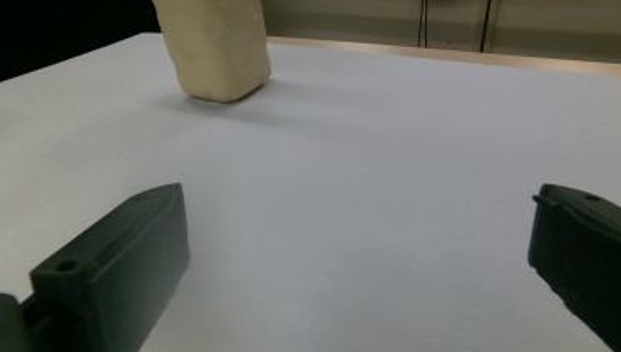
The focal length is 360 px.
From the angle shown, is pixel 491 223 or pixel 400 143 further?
pixel 400 143

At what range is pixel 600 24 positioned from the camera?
45.61 inches

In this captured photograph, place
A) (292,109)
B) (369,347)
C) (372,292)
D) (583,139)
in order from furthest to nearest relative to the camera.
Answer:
(292,109), (583,139), (372,292), (369,347)

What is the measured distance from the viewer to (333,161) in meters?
0.274

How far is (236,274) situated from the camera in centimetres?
19.8

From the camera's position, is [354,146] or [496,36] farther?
[496,36]

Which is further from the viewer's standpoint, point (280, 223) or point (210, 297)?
point (280, 223)

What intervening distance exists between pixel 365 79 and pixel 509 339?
0.978ft

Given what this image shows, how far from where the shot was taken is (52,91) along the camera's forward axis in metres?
0.462

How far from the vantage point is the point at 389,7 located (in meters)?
1.434

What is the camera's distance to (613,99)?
0.996 feet

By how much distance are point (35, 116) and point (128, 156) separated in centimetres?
17.5

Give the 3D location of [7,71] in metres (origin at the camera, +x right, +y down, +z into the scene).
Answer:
(-0.788, -0.273, 0.970)

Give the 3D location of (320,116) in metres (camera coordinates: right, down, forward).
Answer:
(0.010, -0.055, 0.334)

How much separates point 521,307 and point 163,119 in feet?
1.094

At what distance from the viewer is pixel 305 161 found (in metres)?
0.278

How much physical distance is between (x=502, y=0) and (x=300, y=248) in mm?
1425

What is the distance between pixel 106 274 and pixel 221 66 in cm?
31.6

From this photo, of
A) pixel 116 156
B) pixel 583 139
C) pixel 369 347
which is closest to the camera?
pixel 369 347

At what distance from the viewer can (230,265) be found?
0.203 metres

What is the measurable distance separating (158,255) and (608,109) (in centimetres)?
36.1

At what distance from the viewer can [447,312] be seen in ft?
0.541

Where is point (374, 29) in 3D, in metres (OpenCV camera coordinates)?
(0.270, -0.619, 1.515)
